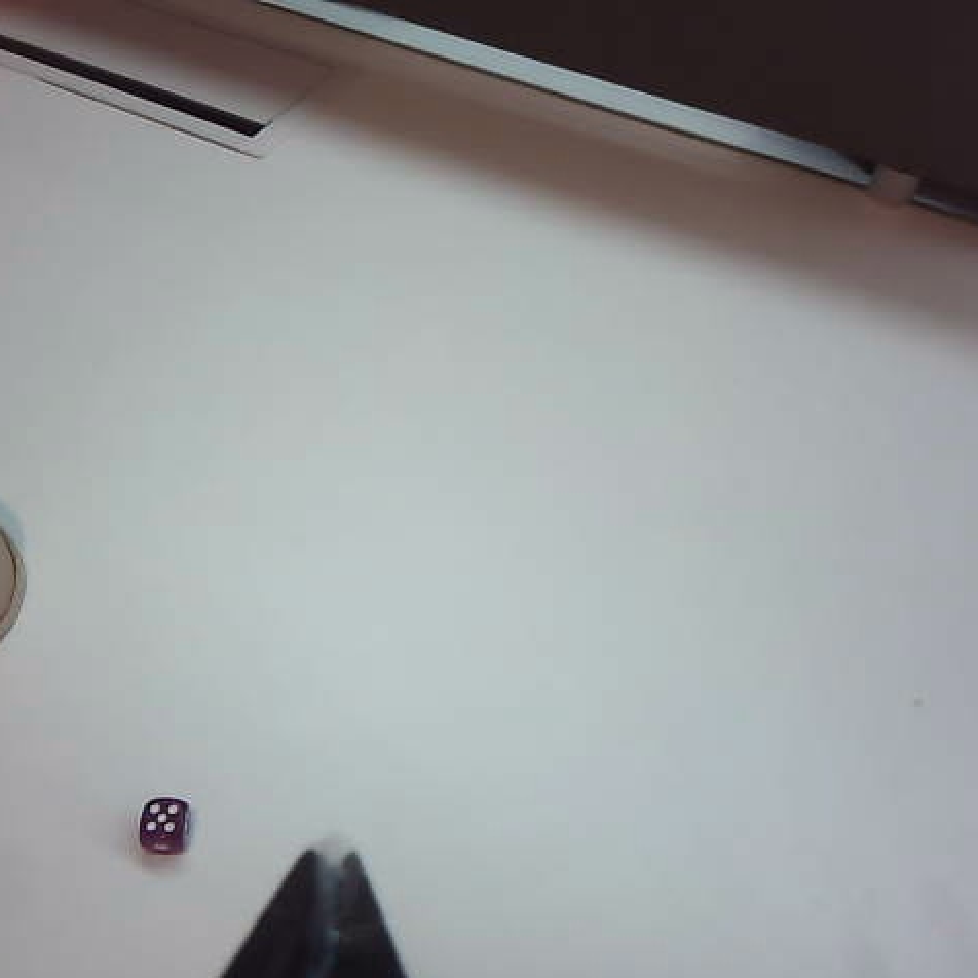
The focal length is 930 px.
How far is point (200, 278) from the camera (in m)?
0.43
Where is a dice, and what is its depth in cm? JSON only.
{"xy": [165, 820], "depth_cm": 26.0}
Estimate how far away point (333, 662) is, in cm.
30.8
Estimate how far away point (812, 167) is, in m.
0.53
